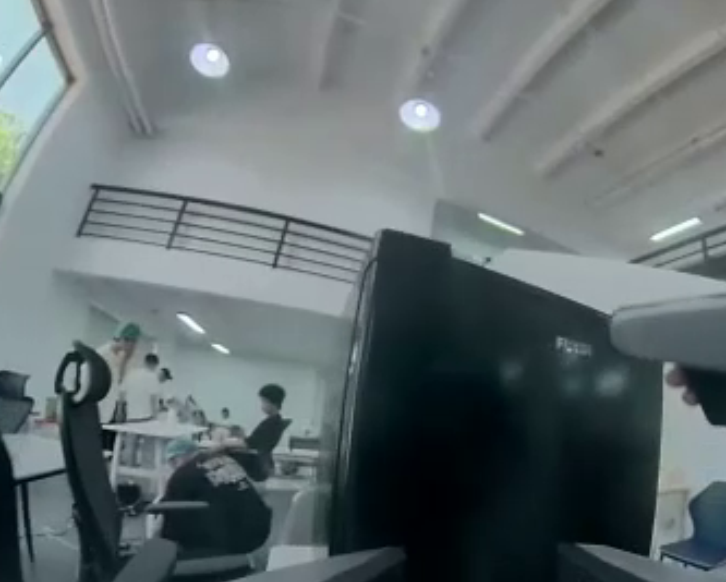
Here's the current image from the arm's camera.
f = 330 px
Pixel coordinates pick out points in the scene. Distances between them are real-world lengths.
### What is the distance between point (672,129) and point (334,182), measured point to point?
5.12 m.

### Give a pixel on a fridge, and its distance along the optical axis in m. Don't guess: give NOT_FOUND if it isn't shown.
(491,454), 0.25 m

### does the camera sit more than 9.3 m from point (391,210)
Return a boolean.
False

